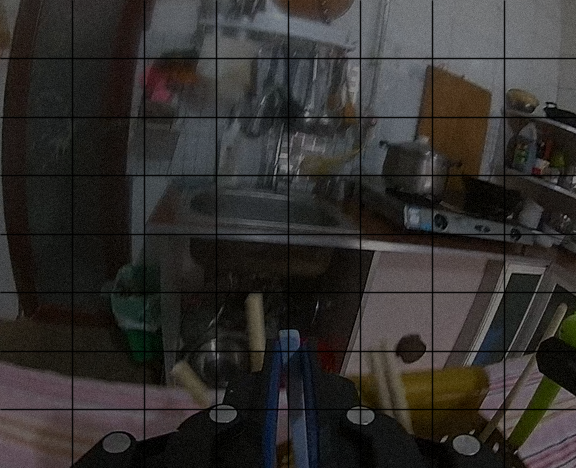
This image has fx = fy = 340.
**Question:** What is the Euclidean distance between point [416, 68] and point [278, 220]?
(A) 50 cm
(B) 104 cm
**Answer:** (B)

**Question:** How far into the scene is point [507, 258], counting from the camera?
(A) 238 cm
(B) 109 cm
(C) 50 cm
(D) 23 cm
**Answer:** (B)

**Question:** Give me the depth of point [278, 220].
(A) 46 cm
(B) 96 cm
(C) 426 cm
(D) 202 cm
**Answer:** (B)

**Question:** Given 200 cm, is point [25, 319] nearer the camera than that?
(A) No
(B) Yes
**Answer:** (B)

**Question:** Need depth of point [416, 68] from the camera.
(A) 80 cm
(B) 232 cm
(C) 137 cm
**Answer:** (C)

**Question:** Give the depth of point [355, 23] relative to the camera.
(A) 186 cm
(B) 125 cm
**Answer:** (B)

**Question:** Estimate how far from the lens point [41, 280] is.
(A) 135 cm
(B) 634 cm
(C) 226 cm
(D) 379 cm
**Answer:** (A)

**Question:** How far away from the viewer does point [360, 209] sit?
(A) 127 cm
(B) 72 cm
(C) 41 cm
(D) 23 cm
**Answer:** (A)

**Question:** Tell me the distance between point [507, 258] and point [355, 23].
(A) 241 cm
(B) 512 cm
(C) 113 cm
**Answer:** (C)

